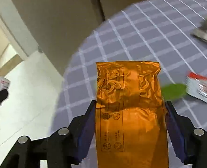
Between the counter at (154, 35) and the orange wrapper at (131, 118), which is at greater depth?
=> It's the counter.
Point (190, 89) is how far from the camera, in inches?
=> Maybe 6.7 inches.
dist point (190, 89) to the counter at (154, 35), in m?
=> That's roughly 0.125 metres.
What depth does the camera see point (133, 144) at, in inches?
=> I'd estimate 4.1 inches.
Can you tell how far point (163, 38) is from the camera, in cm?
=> Somewhere near 23.5 centimetres.
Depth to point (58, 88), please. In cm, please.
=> About 117.4 centimetres.
